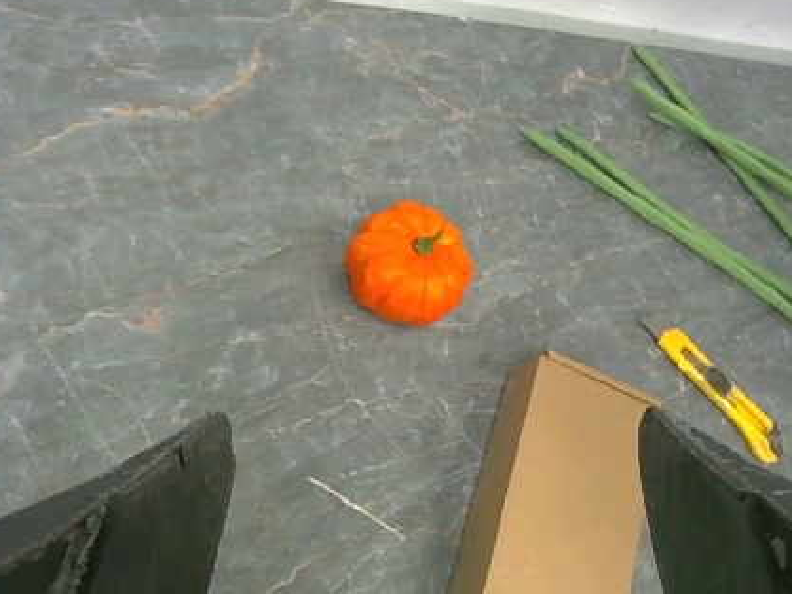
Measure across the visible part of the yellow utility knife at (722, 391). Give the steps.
Real size ~ 13.7 cm
Endpoints: (660, 320), (778, 455)
Size in pixels = sqrt((778 - 660)**2 + (455 - 320)**2) = 179 px
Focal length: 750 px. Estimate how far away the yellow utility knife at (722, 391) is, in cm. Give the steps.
Distance = focal length * real size / size in pixels = 750 * 13.7 / 179 = 57.4 cm
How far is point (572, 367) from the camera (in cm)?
47.4
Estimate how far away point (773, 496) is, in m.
0.099
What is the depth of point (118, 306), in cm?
44.0
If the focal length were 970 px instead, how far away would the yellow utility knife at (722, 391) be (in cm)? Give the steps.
Distance = focal length * real size / size in pixels = 970 * 13.7 / 179 = 74.2 cm
